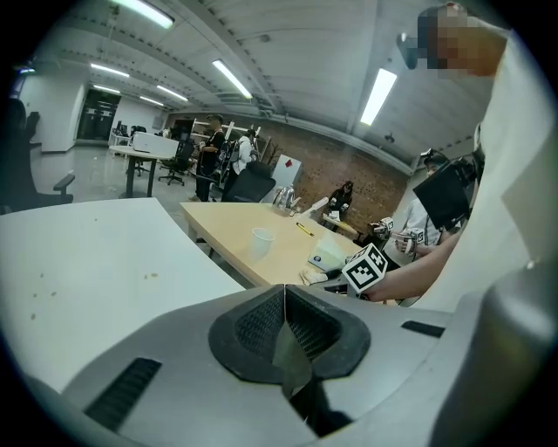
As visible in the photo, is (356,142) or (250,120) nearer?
(356,142)

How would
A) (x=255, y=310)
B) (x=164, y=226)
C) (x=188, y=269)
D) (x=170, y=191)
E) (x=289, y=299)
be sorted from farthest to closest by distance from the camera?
(x=170, y=191)
(x=164, y=226)
(x=188, y=269)
(x=289, y=299)
(x=255, y=310)

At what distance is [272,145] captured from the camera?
3353mm

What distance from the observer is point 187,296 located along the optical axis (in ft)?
0.614

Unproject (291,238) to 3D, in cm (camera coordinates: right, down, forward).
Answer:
(4.2, 8.1, 60.9)

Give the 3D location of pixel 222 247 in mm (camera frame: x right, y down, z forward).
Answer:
(-176, 77, 364)

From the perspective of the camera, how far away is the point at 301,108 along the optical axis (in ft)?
8.937

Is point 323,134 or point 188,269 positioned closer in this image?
point 188,269

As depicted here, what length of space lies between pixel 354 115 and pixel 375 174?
156.8cm

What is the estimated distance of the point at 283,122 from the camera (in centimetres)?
311.2

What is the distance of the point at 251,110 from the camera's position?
121.56 inches

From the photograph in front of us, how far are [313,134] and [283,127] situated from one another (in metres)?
0.855

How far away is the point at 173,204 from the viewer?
1844 millimetres

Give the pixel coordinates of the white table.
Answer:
(87, 263)

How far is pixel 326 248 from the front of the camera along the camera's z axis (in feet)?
1.492

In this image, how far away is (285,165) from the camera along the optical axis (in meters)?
2.891

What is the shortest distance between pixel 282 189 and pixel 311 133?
10.169ft

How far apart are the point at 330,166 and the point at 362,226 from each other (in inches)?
68.71
